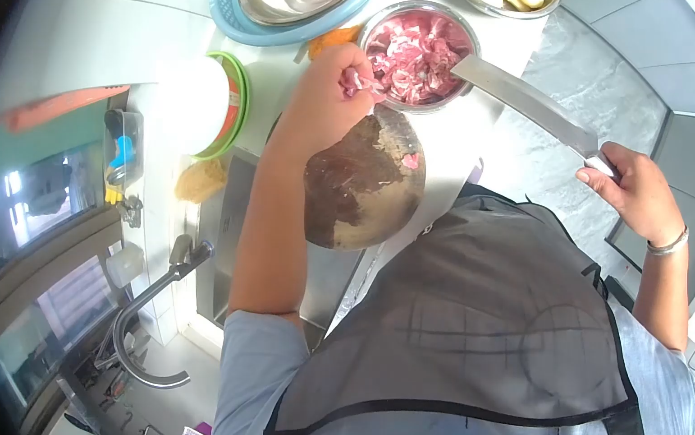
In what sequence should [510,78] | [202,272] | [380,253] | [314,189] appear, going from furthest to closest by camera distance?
1. [202,272]
2. [380,253]
3. [314,189]
4. [510,78]

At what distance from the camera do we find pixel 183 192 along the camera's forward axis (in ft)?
1.83

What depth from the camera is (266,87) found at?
1.654ft

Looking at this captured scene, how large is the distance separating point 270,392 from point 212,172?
0.47 meters

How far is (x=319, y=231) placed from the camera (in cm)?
51.5

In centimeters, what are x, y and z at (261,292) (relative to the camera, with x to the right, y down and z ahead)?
(-10.0, 8.4, 30.1)

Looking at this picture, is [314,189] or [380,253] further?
[380,253]

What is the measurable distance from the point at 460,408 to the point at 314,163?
43.3 cm

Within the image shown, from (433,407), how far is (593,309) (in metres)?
0.16

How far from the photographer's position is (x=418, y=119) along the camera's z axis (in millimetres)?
1125

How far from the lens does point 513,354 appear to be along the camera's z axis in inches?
5.86

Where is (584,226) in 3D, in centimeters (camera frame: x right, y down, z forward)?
(123.3, 3.7, 106.3)

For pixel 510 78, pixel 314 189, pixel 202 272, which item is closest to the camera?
pixel 510 78

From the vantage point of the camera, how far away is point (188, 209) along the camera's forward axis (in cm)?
65.4

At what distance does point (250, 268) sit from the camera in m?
0.29

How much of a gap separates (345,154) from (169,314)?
79.7 centimetres

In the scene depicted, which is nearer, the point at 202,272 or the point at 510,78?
the point at 510,78

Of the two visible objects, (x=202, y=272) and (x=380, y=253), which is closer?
(x=380, y=253)

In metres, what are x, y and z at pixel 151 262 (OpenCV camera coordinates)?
(-0.532, 0.110, 0.601)

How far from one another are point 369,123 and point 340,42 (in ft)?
0.51

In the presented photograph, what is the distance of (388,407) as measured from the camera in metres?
0.12

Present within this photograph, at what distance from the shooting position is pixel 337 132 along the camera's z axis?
0.26 meters

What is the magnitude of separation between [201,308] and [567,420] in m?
0.95
